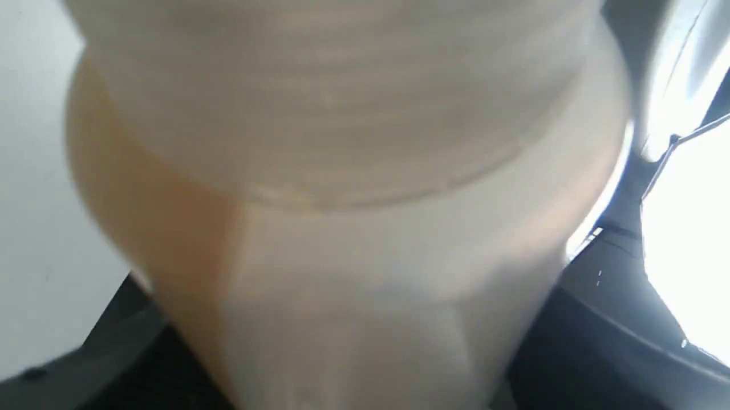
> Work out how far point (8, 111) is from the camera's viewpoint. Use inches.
9.9
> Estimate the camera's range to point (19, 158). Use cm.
26.7
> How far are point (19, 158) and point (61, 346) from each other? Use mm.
160
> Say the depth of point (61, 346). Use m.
0.359
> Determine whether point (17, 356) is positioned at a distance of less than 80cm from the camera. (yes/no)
Yes.
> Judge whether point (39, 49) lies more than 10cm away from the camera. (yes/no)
Yes.
